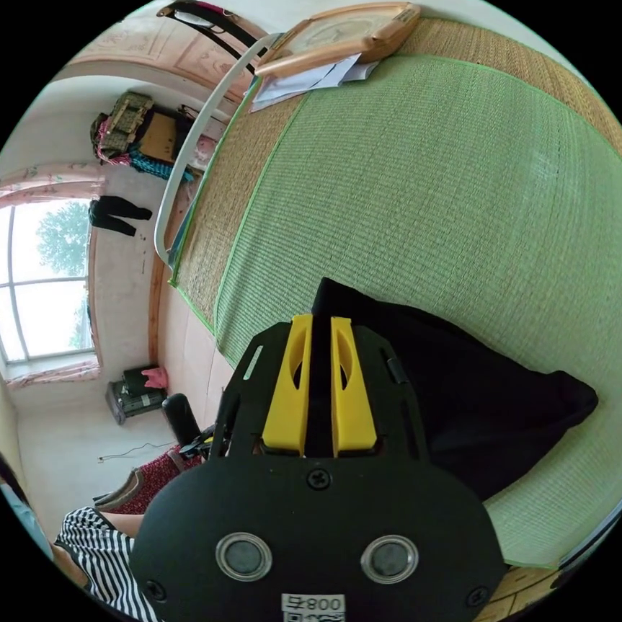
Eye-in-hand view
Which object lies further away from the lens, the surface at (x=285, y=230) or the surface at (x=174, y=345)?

surface at (x=174, y=345)

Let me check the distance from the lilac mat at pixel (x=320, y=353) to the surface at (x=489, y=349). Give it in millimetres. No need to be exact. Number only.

no lilac mat in view

